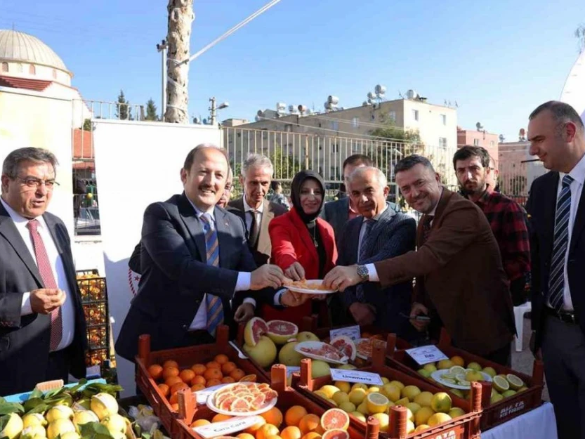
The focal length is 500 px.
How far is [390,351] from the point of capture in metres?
2.46

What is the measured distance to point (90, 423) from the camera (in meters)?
1.72

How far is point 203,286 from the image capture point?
2.46m

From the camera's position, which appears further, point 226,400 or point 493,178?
point 493,178

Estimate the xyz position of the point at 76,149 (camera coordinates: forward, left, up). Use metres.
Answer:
(8.27, 3.41, 1.12)

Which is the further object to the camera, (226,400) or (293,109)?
(293,109)

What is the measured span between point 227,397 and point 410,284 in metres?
1.66

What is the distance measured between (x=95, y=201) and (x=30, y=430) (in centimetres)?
1797

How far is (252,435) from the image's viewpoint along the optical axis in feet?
5.89

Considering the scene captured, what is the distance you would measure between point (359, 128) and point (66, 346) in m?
45.2

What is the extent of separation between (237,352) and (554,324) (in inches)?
62.9

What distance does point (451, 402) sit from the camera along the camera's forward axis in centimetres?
195

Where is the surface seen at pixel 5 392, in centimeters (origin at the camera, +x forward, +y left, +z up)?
(255, 139, -84)

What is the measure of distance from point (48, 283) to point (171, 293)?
2.17ft

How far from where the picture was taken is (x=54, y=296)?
245 centimetres

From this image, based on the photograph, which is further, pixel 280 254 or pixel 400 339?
pixel 280 254

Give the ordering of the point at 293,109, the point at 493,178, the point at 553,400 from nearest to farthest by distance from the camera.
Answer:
the point at 553,400 < the point at 493,178 < the point at 293,109

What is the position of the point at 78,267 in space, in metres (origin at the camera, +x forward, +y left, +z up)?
(6.19, 2.54, -0.57)

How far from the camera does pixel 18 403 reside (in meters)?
1.94

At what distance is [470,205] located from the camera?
8.85 feet

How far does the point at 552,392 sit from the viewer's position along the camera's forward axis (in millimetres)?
2509

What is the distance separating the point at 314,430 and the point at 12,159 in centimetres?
203

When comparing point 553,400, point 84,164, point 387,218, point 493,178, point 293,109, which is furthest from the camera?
point 293,109
